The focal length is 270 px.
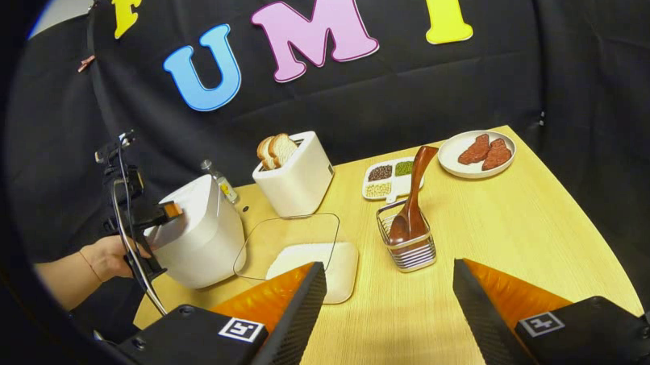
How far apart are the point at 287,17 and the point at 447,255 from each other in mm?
841

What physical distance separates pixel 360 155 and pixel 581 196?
34.40 inches

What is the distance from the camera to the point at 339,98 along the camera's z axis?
803mm

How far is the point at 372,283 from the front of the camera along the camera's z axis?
0.415 meters

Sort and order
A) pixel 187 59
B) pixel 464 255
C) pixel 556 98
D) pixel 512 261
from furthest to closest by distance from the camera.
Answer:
pixel 187 59, pixel 556 98, pixel 464 255, pixel 512 261

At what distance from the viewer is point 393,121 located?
82.2 centimetres

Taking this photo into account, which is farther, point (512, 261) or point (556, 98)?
point (556, 98)

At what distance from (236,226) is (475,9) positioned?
100.2 centimetres

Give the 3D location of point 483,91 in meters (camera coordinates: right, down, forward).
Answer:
(0.520, -0.341, 0.695)

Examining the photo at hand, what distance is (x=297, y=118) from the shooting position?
0.872 metres

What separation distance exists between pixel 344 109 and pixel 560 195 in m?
0.689

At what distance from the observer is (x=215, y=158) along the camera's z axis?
3.265 feet

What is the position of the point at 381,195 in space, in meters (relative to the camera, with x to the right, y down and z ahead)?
(0.131, 0.036, 0.602)

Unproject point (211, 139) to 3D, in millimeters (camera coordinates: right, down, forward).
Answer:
(-461, -174, 955)

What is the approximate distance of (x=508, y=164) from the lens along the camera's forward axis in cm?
46.3

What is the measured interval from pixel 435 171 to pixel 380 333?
0.448 m

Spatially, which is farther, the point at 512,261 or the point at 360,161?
the point at 360,161

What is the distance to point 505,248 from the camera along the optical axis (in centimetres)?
33.7

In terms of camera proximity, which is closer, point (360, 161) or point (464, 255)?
point (464, 255)

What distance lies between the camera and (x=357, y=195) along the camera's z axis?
0.658 meters

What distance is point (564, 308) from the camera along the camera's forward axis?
54mm

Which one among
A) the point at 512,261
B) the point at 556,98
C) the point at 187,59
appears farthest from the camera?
the point at 187,59

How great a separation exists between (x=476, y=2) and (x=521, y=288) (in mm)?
886
